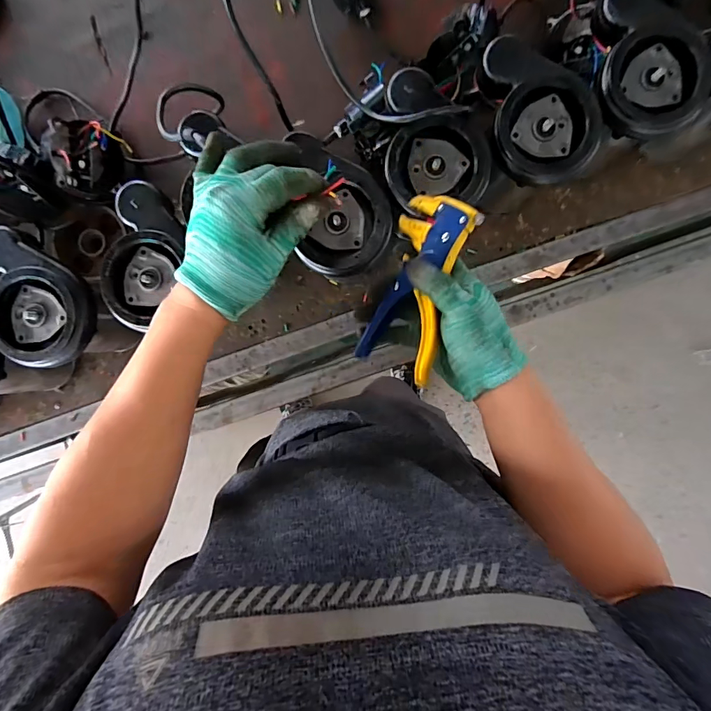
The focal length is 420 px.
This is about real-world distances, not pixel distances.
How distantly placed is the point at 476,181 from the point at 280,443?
1.227 feet

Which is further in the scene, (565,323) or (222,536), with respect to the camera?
(565,323)

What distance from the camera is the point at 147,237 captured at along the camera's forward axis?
48.1 centimetres

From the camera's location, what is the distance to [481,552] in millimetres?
261

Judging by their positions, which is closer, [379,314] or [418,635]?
[418,635]

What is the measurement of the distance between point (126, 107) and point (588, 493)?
2.571ft

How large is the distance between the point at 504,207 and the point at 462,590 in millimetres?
557

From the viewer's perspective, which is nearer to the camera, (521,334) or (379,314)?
(379,314)

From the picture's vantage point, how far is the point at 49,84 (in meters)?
0.664

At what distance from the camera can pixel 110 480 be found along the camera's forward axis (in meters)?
0.326

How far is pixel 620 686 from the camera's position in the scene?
0.665 ft

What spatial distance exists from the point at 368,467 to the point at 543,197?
507 mm

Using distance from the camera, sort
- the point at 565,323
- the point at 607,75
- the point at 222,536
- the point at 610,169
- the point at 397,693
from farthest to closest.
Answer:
1. the point at 565,323
2. the point at 610,169
3. the point at 607,75
4. the point at 222,536
5. the point at 397,693

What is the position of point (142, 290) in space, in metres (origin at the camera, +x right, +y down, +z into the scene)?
(-0.250, -0.077, 0.495)

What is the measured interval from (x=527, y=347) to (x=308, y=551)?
1311 mm

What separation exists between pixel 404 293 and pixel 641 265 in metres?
0.478

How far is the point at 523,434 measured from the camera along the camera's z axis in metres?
0.366

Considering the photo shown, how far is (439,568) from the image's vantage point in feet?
0.830

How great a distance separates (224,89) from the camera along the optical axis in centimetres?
64.0

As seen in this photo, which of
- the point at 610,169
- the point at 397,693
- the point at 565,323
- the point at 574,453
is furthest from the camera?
the point at 565,323

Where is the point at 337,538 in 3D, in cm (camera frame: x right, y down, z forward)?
(-1.2, 12.8, 29.4)

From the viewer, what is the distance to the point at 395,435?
443 mm

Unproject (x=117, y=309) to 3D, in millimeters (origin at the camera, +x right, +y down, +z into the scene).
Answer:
(-273, -53, 484)
